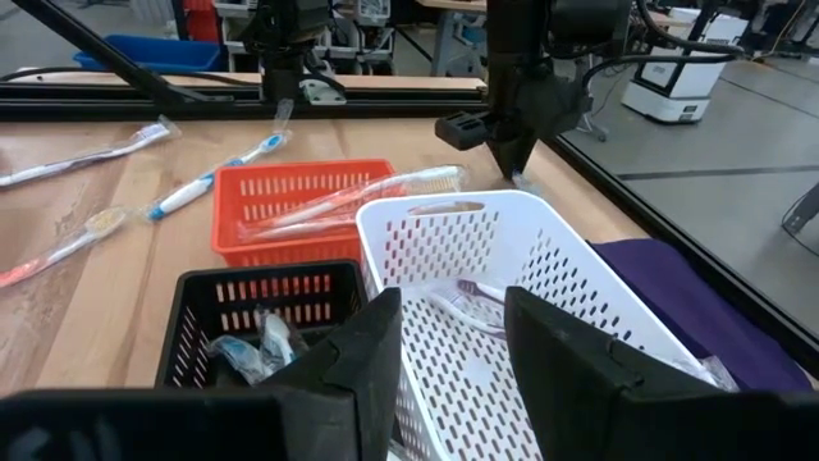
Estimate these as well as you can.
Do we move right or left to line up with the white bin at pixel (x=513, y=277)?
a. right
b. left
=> a
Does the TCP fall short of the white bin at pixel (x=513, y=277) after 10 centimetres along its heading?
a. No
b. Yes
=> b
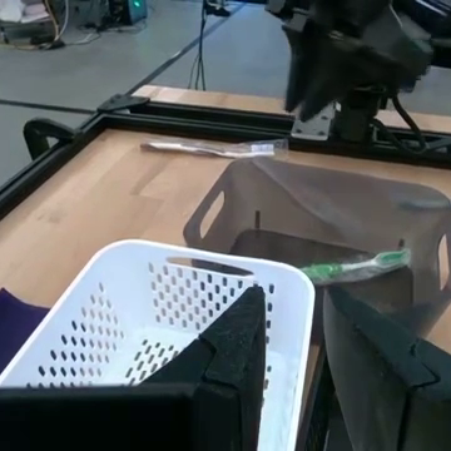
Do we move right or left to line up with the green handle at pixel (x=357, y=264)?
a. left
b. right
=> b
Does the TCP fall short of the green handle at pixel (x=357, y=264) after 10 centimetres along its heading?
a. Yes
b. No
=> a
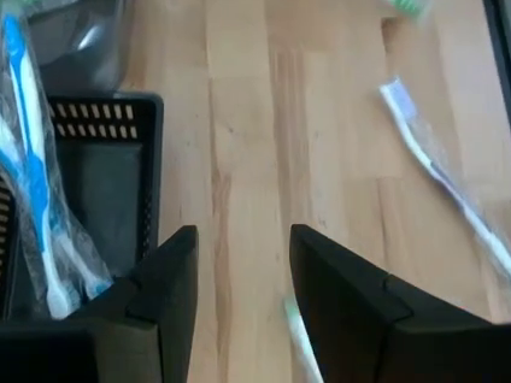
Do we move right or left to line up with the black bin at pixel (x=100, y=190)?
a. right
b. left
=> b
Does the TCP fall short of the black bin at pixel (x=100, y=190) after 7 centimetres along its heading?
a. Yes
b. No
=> a
